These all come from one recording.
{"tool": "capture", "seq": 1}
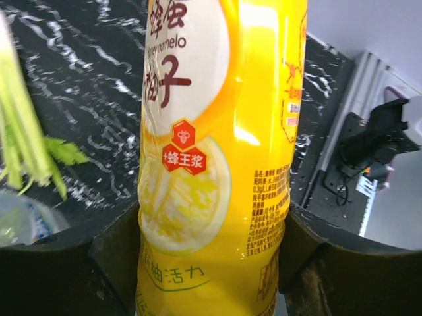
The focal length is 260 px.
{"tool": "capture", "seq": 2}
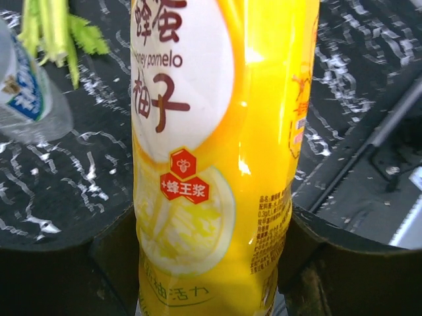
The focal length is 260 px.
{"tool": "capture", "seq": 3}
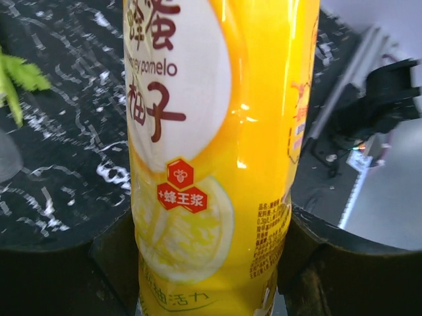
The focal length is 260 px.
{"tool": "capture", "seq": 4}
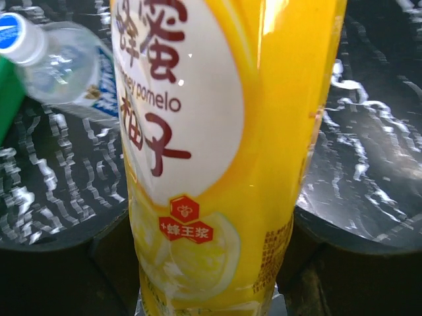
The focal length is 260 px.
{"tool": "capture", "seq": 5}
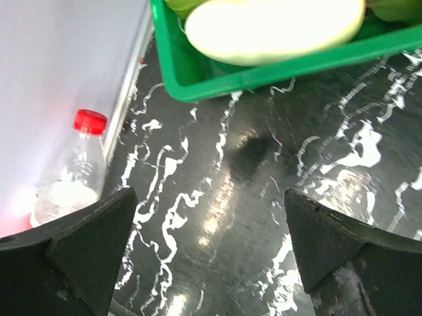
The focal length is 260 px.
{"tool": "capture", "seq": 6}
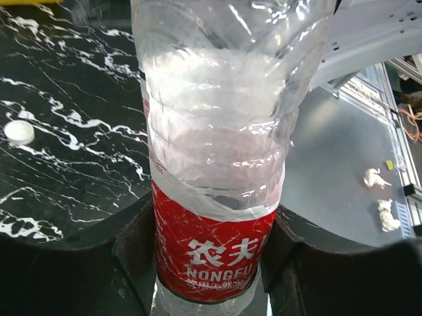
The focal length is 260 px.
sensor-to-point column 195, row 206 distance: 8.0cm.
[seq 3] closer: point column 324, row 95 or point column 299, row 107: Point column 299, row 107.
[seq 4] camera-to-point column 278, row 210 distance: 7.5cm.
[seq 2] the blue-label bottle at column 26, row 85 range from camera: 20.9cm.
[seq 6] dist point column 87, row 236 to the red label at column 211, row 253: 4.0cm.
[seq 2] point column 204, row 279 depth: 7.9cm.
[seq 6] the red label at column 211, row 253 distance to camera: 8.7cm.
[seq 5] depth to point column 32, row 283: 6.5cm.
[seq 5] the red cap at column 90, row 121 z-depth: 26.6cm.
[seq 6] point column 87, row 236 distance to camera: 7.8cm.
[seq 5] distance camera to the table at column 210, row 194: 27.2cm.
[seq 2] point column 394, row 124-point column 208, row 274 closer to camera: Point column 208, row 274.
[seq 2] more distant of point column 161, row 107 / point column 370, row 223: Point column 370, row 223.
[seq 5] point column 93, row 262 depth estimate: 9.8cm.
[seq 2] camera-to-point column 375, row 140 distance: 42.4cm.
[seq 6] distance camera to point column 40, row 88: 38.8cm.
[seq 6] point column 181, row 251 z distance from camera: 9.1cm.
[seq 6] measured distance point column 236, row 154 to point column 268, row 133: 1.1cm.
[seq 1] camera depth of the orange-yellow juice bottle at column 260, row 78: 7.1cm.
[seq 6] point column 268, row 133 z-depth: 7.3cm.
